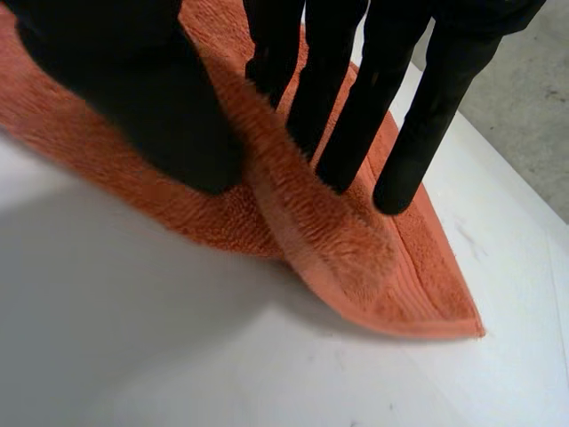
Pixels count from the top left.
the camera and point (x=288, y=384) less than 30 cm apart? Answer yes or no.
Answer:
Yes
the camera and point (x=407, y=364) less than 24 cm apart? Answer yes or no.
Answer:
Yes
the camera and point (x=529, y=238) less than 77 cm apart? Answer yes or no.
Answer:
Yes
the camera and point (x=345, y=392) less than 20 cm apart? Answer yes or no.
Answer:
Yes
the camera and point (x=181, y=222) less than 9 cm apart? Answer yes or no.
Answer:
No
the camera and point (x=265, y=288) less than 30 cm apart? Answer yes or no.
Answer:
Yes
